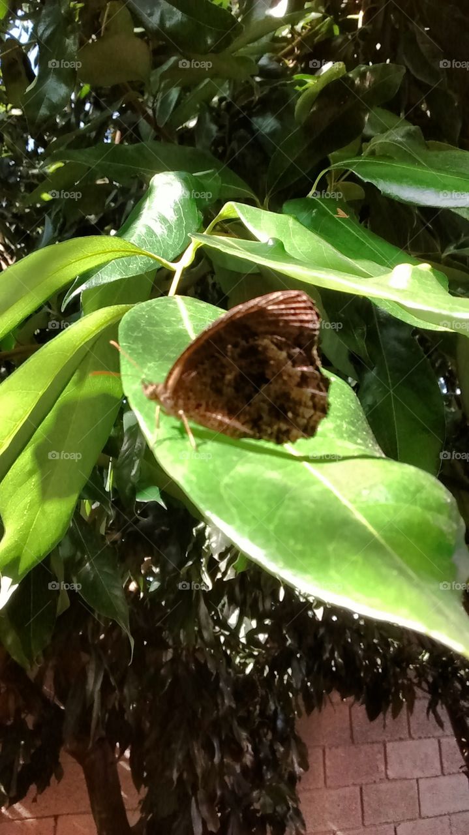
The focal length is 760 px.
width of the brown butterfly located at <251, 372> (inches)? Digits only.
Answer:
1.6
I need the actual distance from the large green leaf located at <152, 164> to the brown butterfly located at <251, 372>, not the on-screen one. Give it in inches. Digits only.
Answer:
5.7
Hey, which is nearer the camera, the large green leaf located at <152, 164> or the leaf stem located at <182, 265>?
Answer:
leaf stem
